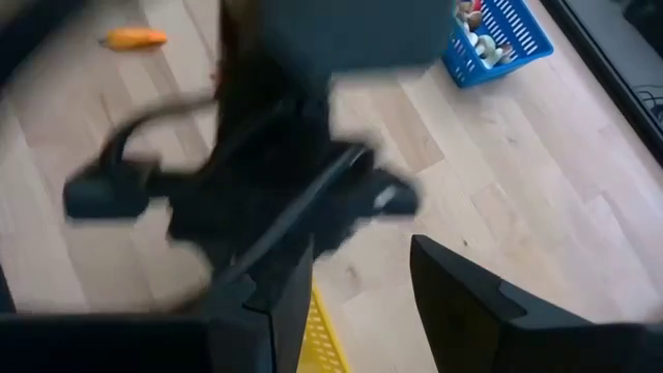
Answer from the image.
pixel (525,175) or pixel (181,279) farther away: Pixel (525,175).
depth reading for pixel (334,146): 15.0 centimetres.
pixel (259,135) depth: 15.0 centimetres.
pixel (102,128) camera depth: 31.5 centimetres.
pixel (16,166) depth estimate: 29.1 centimetres.
